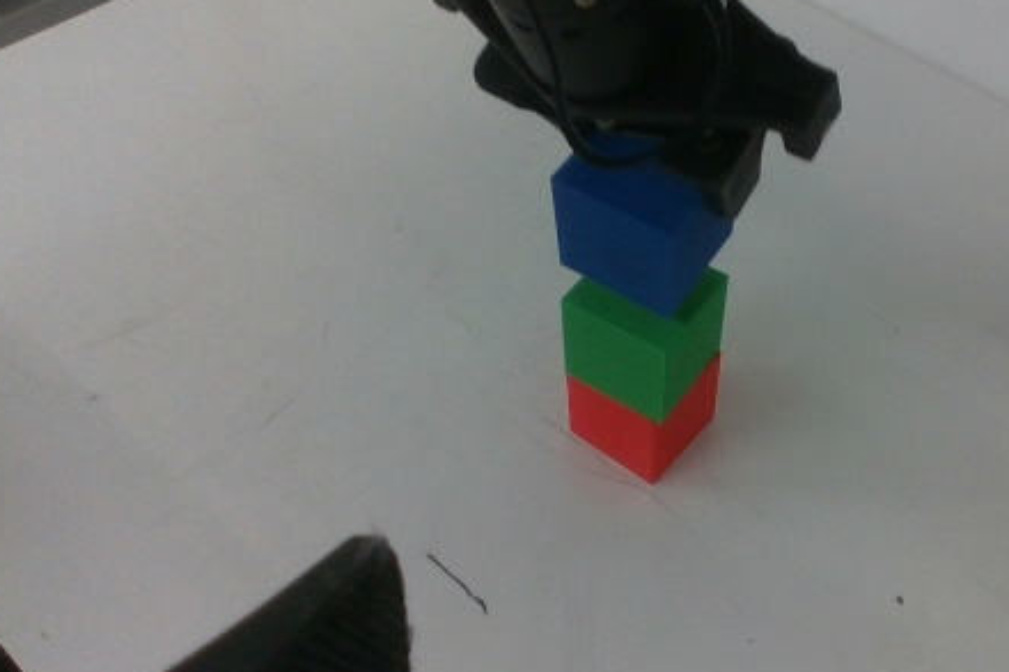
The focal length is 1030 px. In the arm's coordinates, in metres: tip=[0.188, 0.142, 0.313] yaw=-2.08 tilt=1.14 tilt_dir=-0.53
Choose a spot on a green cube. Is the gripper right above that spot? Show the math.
Green cube: pixel (636, 354)
Spot straight below the gripper: below the picture
Gap right in the picture ~ -0.007 m
Gap up in the picture ~ 0.228 m
Picture right, in the arm's axes = (cos(yaw), sin(yaw)) = (cos(-2.08), sin(-2.08)) = (-0.487, -0.873)
Picture up, in the arm's axes = (-sin(yaw), cos(yaw)) = (0.873, -0.487)
Move = gap right * picture right + gap up * picture up = -0.007 * (-0.487, -0.873) + 0.228 * (0.873, -0.487) = (0.202, -0.105) m
New position = tip + move = (0.188, 0.142) + (0.202, -0.105) = (0.390, 0.037) m
Length of the move = sqrt(0.202**2 + (-0.105)**2) = 0.228 m
Lined up (within 0.02 m)? 0.228 >= 0.02, so no
